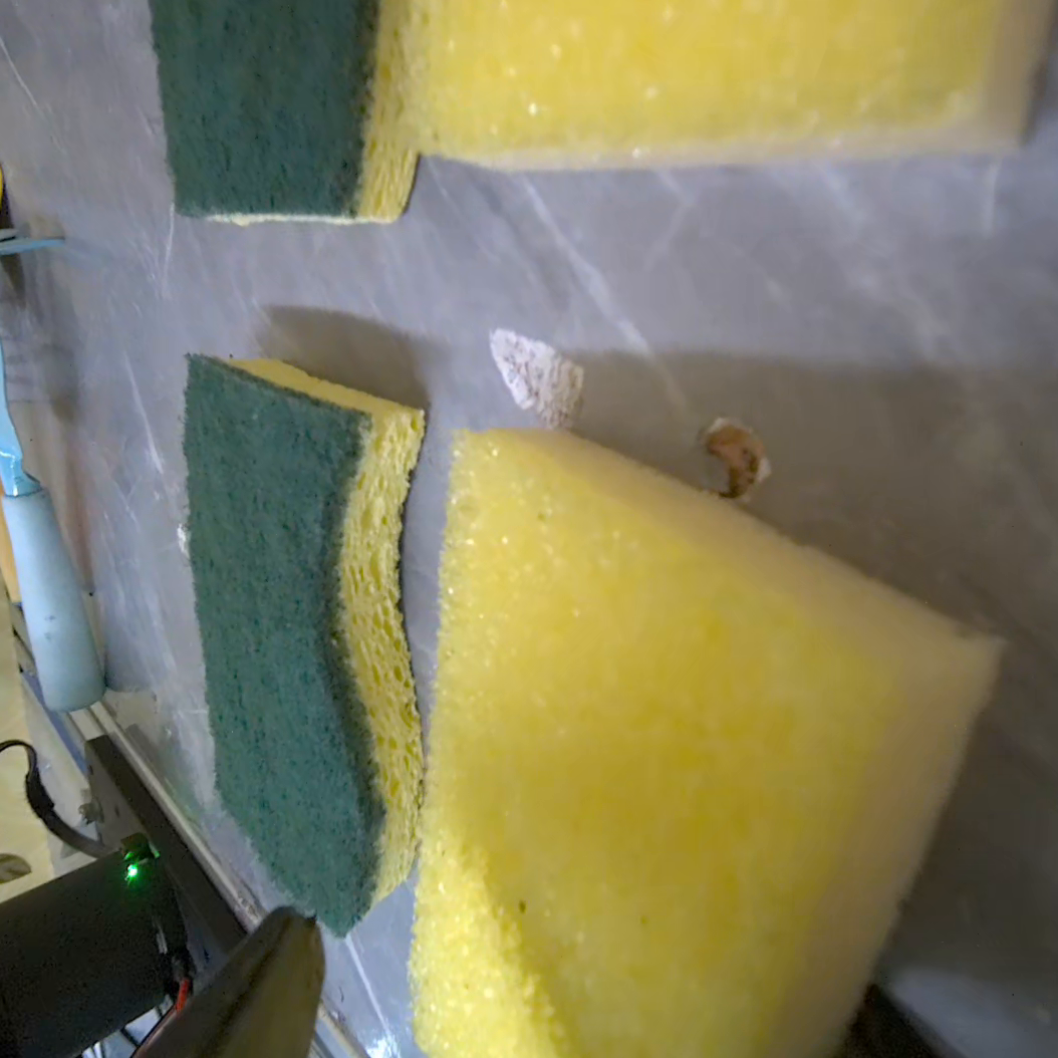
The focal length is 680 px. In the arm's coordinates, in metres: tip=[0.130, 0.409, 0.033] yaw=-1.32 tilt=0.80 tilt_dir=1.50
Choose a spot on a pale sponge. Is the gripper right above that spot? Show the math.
Pale sponge: at (576, 58)
Spot straight below the gripper: (530, 943)
Error right in the image ~ 0.003 m
Error up in the image ~ 0.103 m
Image right, in the arm's axes = (cos(yaw), sin(yaw)) = (cos(-1.32), sin(-1.32)) = (0.248, -0.969)
Image up, in the arm's axes = (-sin(yaw), cos(yaw)) = (0.969, 0.248)
Move = error right * image right + error up * image up = 0.003 * (0.248, -0.969) + 0.103 * (0.969, 0.248) = (0.101, 0.023) m
Target = tip + move = (0.130, 0.409) + (0.101, 0.023) = (0.231, 0.432) m
Length of the move = sqrt(0.101**2 + 0.023**2) = 0.104 m
Lined up (within 0.02 m)? 0.104 >= 0.02, so no
